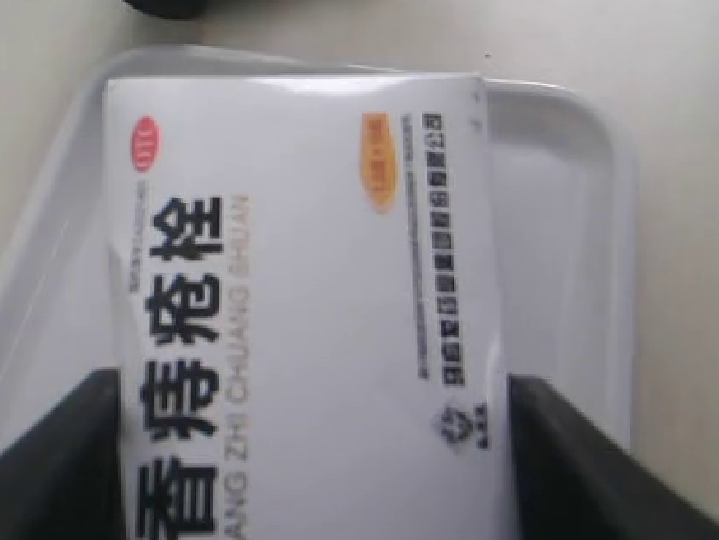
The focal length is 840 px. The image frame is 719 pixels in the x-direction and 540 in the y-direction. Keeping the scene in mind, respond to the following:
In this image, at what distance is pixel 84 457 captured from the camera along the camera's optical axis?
0.09 m

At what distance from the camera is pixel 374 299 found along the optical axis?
10.5 centimetres

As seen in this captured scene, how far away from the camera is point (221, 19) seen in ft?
1.06

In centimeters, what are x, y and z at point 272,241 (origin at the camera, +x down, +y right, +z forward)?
(-0.4, -1.1, 10.6)

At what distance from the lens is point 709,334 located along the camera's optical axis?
25.6 centimetres

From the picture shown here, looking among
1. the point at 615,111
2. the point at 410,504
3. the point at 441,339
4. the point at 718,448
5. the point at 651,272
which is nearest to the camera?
the point at 410,504

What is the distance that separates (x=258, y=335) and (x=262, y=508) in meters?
0.03

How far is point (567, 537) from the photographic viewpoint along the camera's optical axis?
92 millimetres

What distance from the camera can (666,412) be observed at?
246mm

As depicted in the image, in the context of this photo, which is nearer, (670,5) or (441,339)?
(441,339)

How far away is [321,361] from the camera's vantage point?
10.2 cm

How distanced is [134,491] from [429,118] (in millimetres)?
60

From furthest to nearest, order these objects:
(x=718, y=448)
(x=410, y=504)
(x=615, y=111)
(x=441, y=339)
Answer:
1. (x=615, y=111)
2. (x=718, y=448)
3. (x=441, y=339)
4. (x=410, y=504)

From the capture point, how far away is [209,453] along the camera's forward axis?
0.10m

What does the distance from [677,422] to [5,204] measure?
227 mm

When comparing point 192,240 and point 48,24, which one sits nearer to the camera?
point 192,240

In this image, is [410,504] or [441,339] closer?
[410,504]

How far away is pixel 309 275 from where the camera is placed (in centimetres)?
10.5

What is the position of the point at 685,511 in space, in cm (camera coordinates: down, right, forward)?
(2.2, 3.0, 8.3)

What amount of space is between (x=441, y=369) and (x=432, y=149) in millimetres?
29

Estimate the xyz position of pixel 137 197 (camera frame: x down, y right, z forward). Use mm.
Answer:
(-9, -29, 107)

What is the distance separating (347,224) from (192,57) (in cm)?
22.6

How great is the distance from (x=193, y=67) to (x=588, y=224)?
15.2 centimetres
